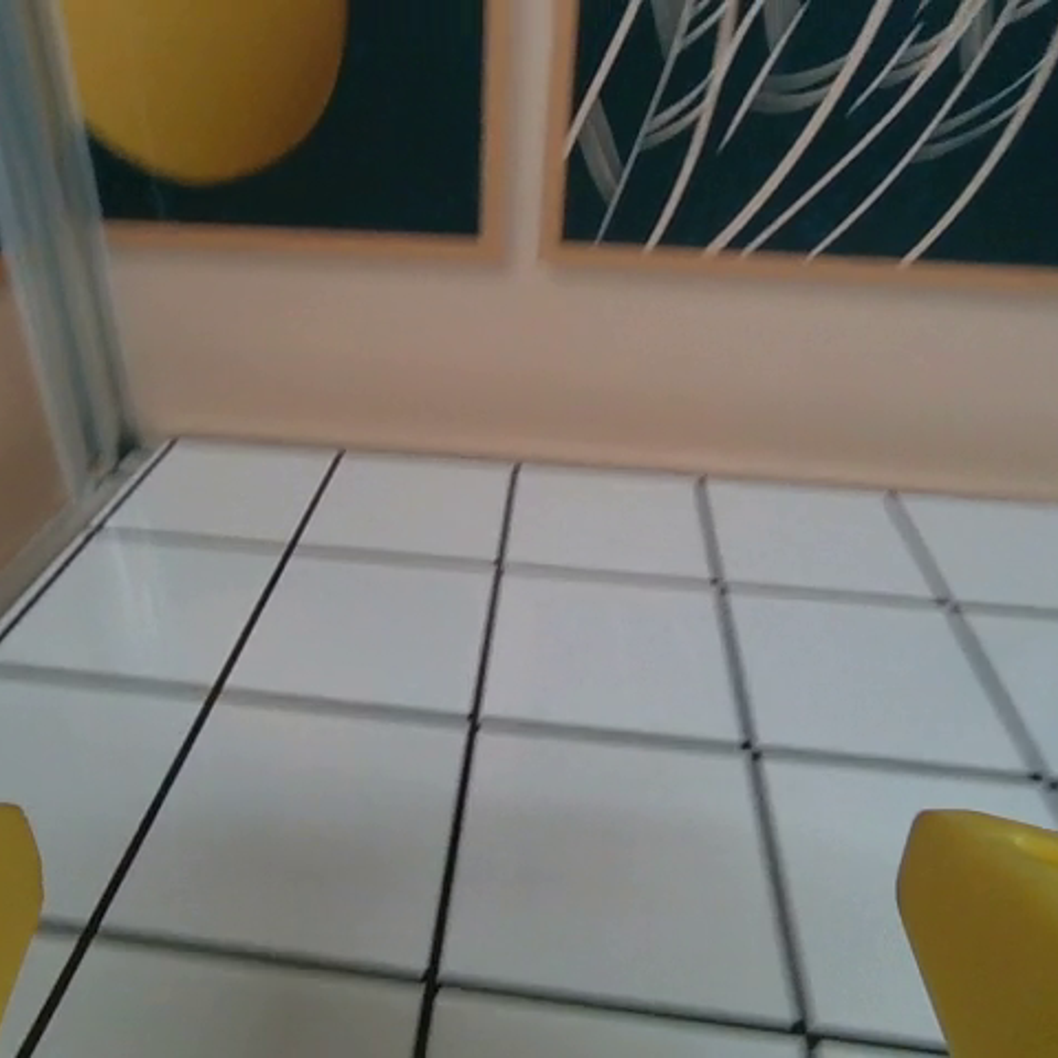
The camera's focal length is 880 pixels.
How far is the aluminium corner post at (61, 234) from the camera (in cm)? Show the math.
True span: about 5.4 cm
Edges: (2, 250), (100, 225)
Apparent span = sqrt((100 - 2)^2 + (250 - 225)^2) = 101 px
Depth = focal length * true span / apparent span = 880 * 5.4 / 101 = 47.0 cm
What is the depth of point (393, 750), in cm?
30.9
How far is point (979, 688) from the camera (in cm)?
33.7
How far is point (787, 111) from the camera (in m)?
0.411
